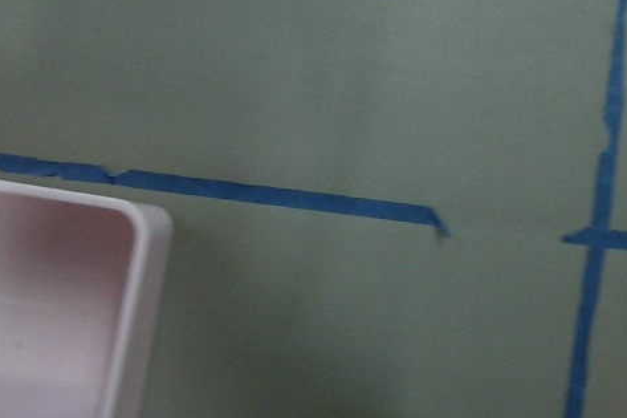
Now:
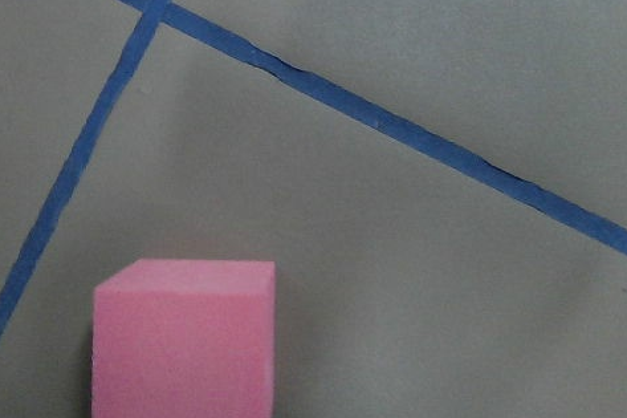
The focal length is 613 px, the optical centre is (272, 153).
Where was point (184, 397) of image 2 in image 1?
out of view
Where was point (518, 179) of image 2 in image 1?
out of view
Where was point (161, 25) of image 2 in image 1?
[608, 250]
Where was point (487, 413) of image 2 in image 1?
out of view
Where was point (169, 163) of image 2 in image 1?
out of view
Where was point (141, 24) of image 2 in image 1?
[590, 255]
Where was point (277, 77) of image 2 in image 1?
out of view
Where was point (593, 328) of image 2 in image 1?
out of view
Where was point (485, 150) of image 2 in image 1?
out of view
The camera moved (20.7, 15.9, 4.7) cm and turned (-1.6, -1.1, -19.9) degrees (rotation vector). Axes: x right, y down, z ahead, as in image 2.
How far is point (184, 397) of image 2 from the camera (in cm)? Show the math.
Same point in image 1: out of view, so can't triangulate
Estimated depth: about 21.3 cm
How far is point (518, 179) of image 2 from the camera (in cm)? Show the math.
Same point in image 1: out of view, so can't triangulate
Estimated depth: about 26.6 cm
